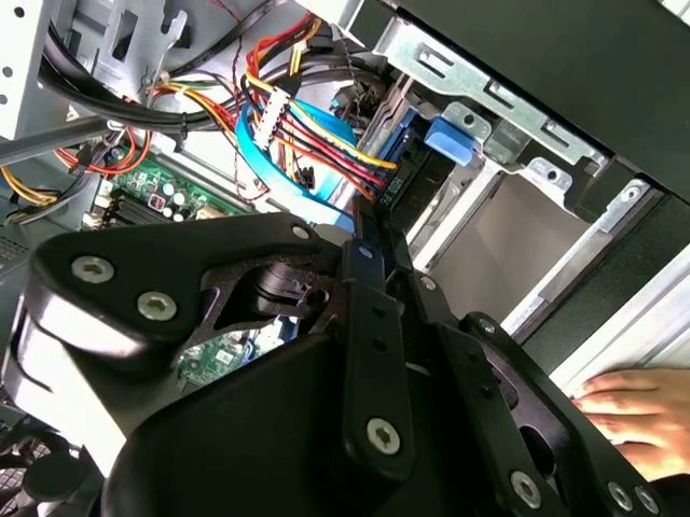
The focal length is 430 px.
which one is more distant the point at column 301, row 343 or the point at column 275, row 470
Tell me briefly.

The point at column 301, row 343 is further away.

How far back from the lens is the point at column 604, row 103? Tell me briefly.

Looks like 4.9 inches.

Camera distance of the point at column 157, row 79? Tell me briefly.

Estimated at 9.4 inches.

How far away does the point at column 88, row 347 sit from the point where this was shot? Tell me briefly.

2.6 inches.

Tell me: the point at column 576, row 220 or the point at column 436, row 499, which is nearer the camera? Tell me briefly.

The point at column 436, row 499 sits closer.

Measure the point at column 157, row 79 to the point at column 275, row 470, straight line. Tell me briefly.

9.4 inches or so.

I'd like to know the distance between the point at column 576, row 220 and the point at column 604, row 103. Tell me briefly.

Roughly 2.5 inches in a straight line.

